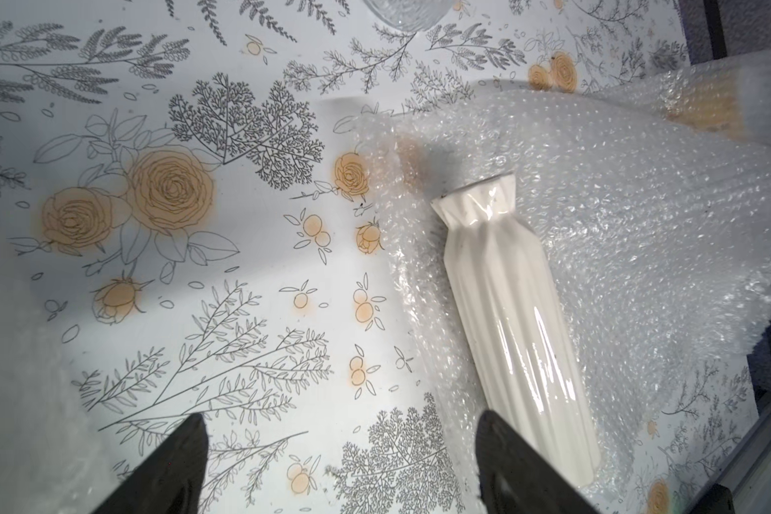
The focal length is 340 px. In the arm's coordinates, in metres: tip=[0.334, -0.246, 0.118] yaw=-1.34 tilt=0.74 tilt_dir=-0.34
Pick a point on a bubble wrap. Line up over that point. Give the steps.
Bubble wrap: at (663, 212)
Going straight down, the gripper lands at: (258, 359)
Gap right in the picture ~ 0.340 m
Gap up in the picture ~ 0.095 m
Picture right, in the arm's axes = (cos(yaw), sin(yaw)) = (cos(-1.34), sin(-1.34)) = (0.229, -0.973)
Picture up, in the arm's axes = (-sin(yaw), cos(yaw)) = (0.973, 0.229)
Move = gap right * picture right + gap up * picture up = 0.340 * (0.229, -0.973) + 0.095 * (0.973, 0.229) = (0.170, -0.309) m
New position = tip + move = (0.334, -0.246) + (0.170, -0.309) = (0.504, -0.555) m
Distance to move = sqrt(0.170**2 + (-0.309)**2) = 0.353 m
Lined up to begin with (within 0.02 m)? 0.353 >= 0.02, so no
